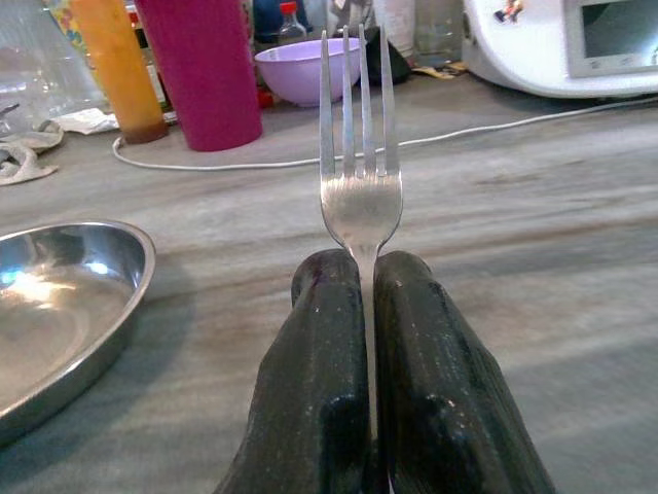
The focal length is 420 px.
- Which sits in front relative to the camera, point x=599, y=283 or the fork located at x=360, y=175?
- the fork located at x=360, y=175
- Which sits in front relative to the camera, point x=609, y=278 or point x=483, y=230?
- point x=609, y=278
- Which sits in front relative to the camera, point x=361, y=267 or point x=587, y=374?
- point x=361, y=267
- Which sits in front relative to the camera, point x=299, y=45 or point x=517, y=237?
- point x=517, y=237
